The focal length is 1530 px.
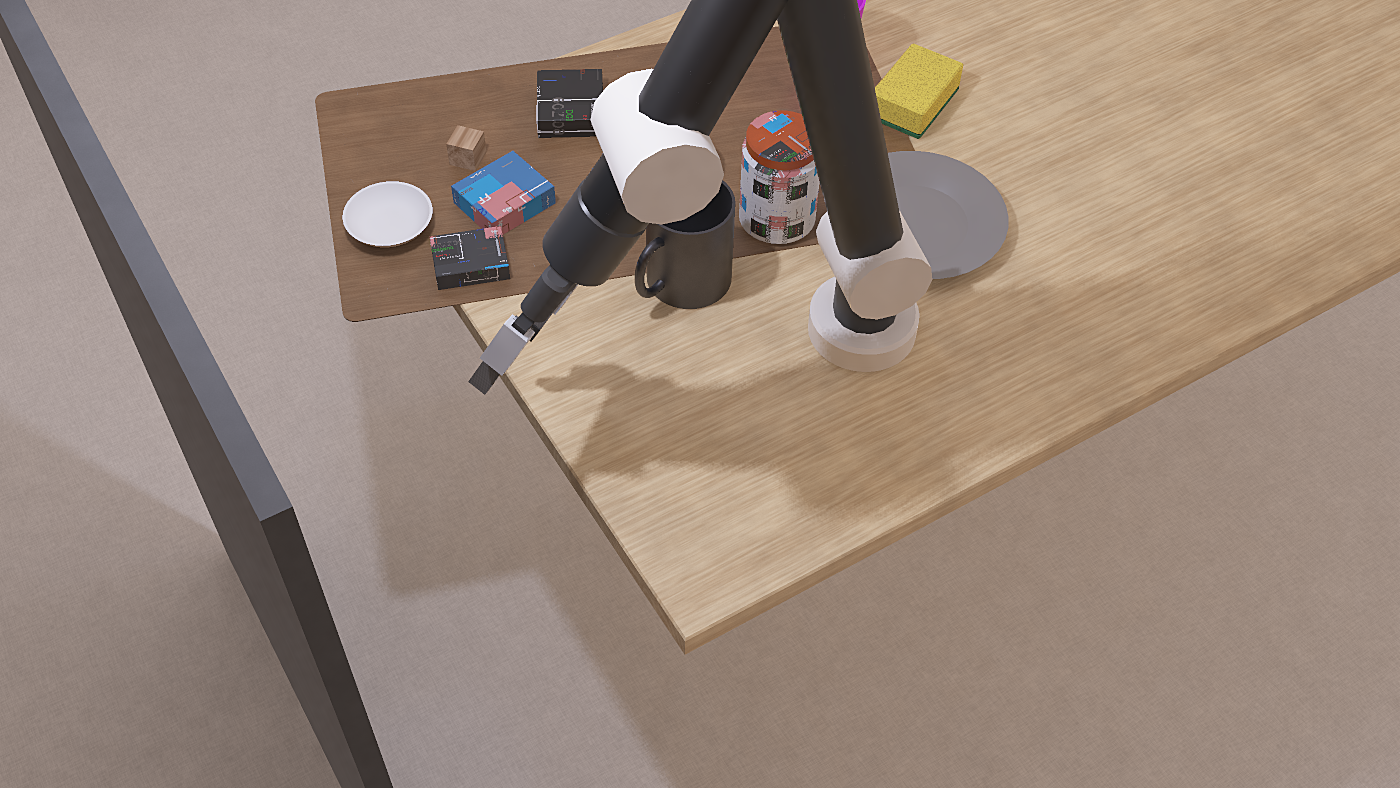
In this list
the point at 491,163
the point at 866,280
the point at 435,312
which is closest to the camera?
the point at 866,280

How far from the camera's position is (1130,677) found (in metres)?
2.037

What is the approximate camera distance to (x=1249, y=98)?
1760 millimetres

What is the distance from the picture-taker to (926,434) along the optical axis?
1.462m

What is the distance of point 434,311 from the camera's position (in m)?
2.405

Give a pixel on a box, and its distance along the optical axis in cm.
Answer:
(503, 193), 160.9 cm

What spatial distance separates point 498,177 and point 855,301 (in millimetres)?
437

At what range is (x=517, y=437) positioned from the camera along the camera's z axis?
2.260 metres

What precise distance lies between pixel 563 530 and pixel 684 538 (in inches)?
31.46

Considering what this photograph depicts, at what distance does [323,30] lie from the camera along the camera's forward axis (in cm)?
281.1

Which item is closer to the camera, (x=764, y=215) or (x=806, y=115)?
(x=806, y=115)

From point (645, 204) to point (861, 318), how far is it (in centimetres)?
35.7

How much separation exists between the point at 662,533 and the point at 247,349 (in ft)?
3.889

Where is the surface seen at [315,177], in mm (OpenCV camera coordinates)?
(-650, -366, 2581)

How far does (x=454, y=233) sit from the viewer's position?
5.183 ft

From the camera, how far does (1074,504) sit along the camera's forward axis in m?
2.203

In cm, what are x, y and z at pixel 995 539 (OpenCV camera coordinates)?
(41.9, 20.6, 216.5)

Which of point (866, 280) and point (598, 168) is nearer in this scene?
point (598, 168)

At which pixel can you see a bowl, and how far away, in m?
(387, 214), 1.619 m
